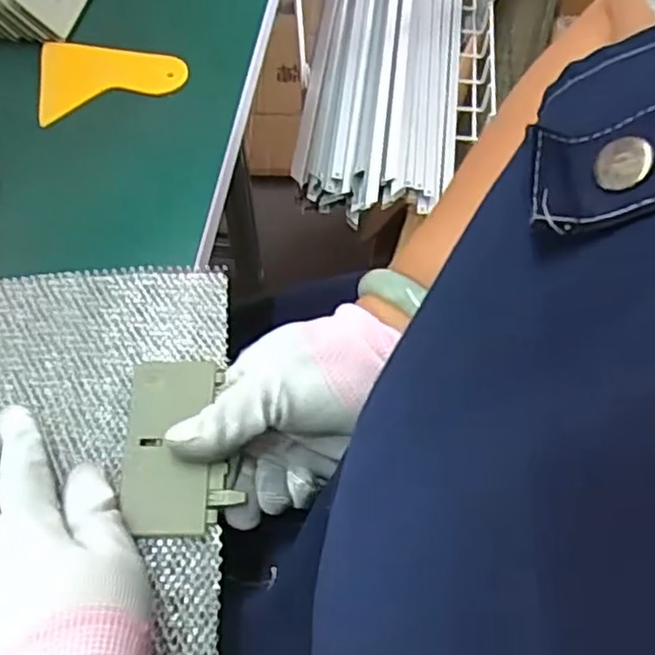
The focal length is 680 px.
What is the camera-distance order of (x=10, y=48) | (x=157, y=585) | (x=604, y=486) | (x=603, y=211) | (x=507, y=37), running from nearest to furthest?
(x=604, y=486), (x=603, y=211), (x=157, y=585), (x=10, y=48), (x=507, y=37)

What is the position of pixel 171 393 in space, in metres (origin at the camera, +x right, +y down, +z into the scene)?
(-0.078, 0.033, 0.339)

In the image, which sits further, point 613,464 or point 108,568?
point 108,568

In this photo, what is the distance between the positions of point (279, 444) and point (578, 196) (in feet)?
0.69

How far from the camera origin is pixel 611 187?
0.17 metres

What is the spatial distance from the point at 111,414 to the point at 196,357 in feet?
0.17

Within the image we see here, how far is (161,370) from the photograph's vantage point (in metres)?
0.34

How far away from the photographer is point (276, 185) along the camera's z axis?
1344 millimetres

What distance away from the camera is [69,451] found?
0.33 meters

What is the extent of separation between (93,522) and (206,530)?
4.9 centimetres

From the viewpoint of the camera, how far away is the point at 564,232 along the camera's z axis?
6.70 inches

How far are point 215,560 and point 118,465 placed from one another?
65mm

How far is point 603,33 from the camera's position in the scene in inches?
12.43

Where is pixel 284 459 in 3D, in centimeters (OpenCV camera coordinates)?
(-2.2, 6.5, 34.1)

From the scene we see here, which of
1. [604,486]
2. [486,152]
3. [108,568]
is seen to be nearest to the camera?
[604,486]

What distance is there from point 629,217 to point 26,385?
29.3 centimetres

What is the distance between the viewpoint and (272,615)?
1.050ft

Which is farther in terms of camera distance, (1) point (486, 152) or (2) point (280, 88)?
(2) point (280, 88)

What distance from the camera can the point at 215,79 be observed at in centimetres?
58.7

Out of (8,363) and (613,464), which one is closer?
(613,464)

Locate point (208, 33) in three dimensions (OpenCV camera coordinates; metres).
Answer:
(-0.102, -0.250, 0.570)

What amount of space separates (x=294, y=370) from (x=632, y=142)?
17.5 cm

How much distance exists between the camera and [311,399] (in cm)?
30.6
